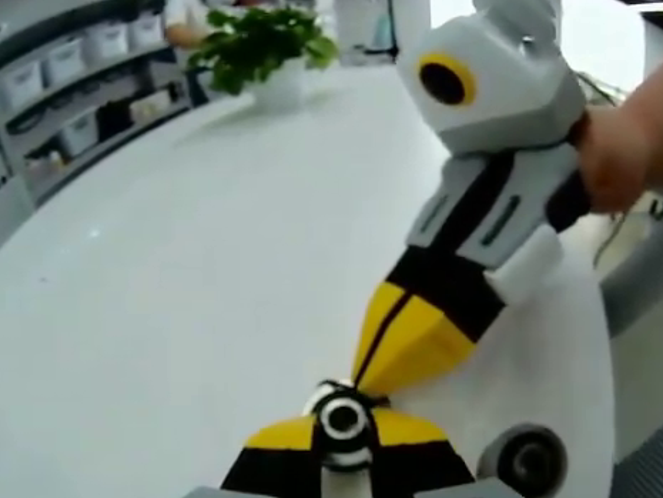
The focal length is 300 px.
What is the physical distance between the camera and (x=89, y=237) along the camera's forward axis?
0.34 meters

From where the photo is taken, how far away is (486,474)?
8.8 centimetres

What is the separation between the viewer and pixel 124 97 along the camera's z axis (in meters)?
1.92

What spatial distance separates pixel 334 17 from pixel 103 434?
484.8 cm

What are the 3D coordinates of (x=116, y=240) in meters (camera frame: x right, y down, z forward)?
(-0.270, -0.017, 0.312)

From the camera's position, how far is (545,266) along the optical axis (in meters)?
0.09

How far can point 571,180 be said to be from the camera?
8.2 centimetres

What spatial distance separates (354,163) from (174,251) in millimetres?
232

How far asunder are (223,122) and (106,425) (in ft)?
2.46

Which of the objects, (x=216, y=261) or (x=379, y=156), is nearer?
(x=216, y=261)

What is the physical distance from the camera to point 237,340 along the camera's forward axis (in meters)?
0.18

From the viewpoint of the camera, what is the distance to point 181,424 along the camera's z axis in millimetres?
135

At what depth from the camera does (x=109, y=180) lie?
0.55m

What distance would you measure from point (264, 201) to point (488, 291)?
26.1cm

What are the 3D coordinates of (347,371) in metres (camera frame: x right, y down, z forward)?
(0.008, 0.066, 0.155)

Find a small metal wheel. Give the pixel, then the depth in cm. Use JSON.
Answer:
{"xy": [344, 417], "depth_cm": 11.9}

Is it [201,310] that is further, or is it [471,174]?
[201,310]

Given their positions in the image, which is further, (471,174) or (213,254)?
(213,254)
